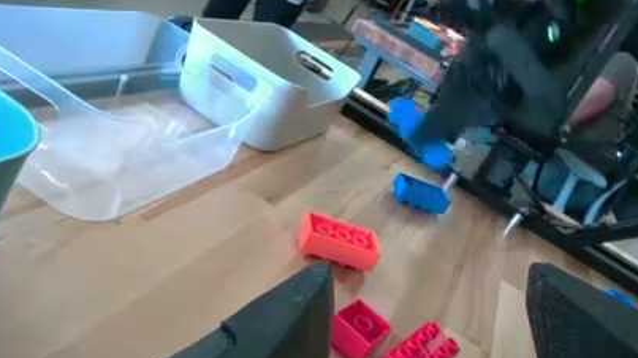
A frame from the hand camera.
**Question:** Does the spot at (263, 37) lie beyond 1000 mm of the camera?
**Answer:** Nope.

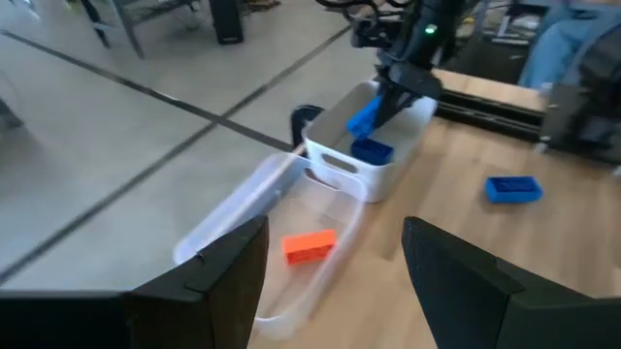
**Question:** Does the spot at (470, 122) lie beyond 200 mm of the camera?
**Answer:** Yep.

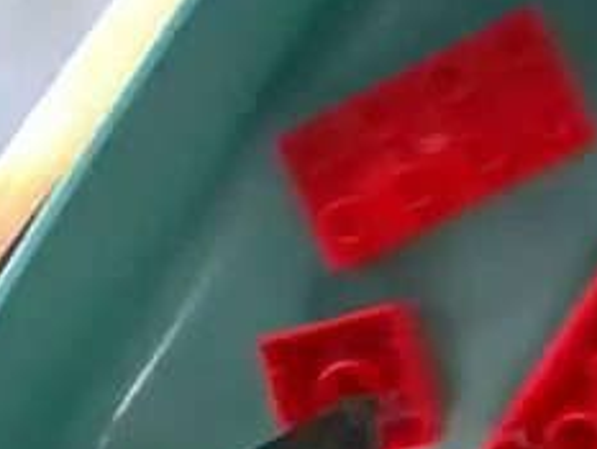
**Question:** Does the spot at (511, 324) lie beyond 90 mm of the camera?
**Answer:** Yep.

